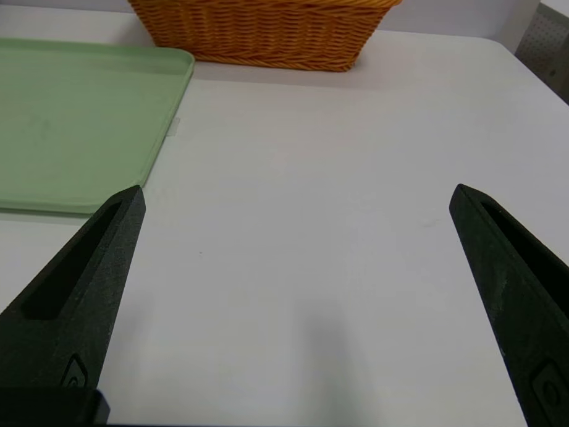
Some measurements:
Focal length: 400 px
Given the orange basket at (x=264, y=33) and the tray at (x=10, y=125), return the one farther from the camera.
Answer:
Looks like the orange basket.
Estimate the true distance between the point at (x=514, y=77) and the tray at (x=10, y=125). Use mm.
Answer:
About 532 millimetres apart.
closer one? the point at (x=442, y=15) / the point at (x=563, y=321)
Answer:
That would be the point at (x=563, y=321).
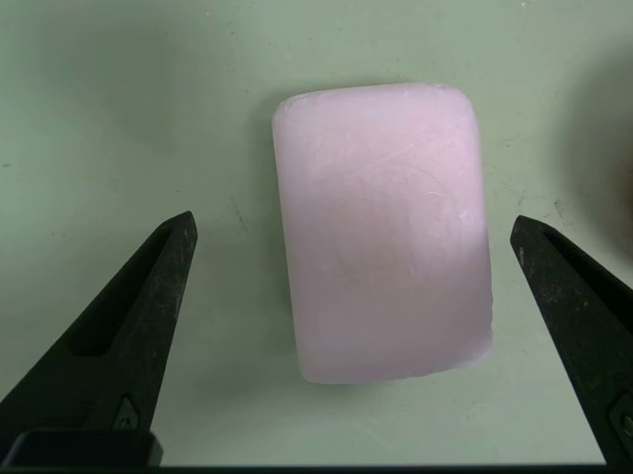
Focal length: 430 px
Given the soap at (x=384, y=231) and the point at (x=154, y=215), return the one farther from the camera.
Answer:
Looks like the point at (x=154, y=215).
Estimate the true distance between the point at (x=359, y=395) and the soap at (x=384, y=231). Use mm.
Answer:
About 65 millimetres apart.
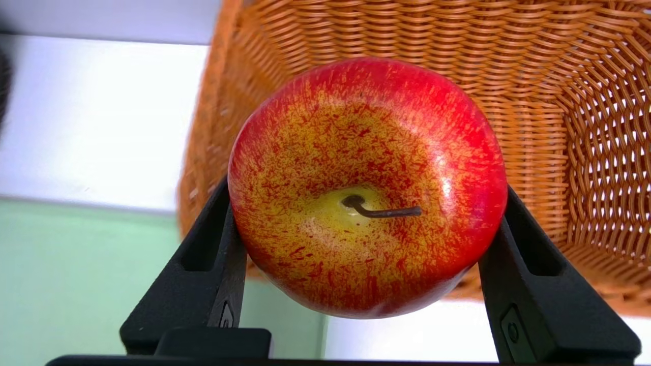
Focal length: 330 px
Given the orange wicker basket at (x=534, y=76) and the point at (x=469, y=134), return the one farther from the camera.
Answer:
Looks like the orange wicker basket at (x=534, y=76).
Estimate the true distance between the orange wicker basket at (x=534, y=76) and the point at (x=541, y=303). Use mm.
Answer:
About 241 millimetres apart.
